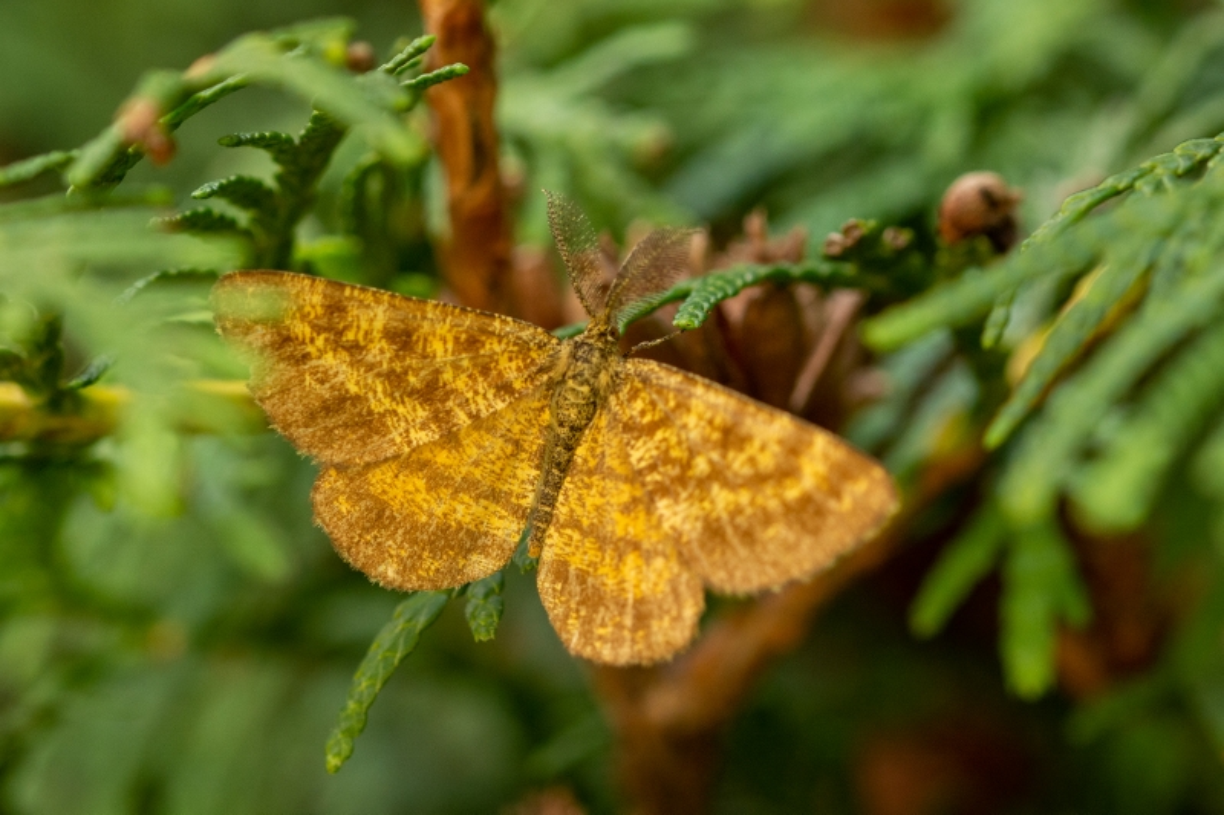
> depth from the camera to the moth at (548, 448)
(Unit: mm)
The depth is 60 mm.
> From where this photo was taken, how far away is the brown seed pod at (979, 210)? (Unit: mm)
The brown seed pod at (979, 210) sits about 60 mm away.
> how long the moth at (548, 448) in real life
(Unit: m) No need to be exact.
I make the moth at (548, 448) about 0.03 m.
